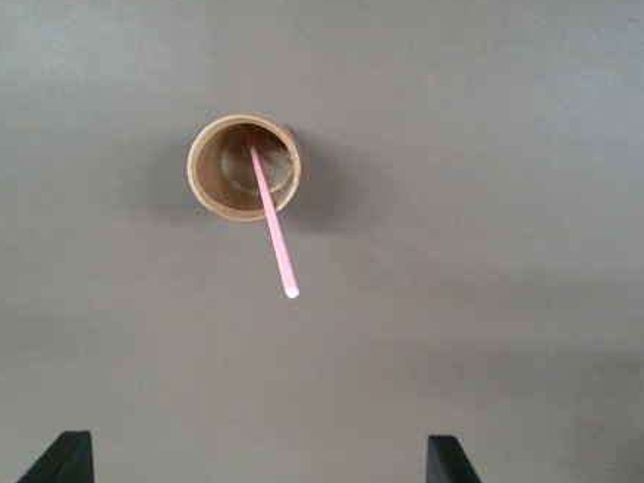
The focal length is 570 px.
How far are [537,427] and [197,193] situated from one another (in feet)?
1.395

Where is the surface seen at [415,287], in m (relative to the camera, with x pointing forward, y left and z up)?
(0.563, -0.092, -0.045)

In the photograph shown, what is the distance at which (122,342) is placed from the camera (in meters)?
0.572

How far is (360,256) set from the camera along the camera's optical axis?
0.557m

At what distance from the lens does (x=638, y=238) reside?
1.819 feet

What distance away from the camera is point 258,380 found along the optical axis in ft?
1.904

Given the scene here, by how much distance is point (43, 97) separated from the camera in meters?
0.526

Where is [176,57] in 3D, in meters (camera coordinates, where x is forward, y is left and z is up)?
(0.521, 0.135, 0.170)

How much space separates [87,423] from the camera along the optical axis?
589 mm

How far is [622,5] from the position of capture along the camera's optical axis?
51.5 cm

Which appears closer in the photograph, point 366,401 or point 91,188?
point 91,188

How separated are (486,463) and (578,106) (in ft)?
1.212

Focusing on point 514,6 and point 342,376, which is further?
point 342,376

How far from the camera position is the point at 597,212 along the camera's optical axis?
55.0cm

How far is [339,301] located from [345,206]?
95 mm

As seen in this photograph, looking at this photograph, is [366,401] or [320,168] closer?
[320,168]

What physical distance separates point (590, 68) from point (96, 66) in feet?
1.499

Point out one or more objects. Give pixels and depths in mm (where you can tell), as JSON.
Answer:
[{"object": "chopstick", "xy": [275, 225], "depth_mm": 398}, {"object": "tan cup", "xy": [245, 166]}]
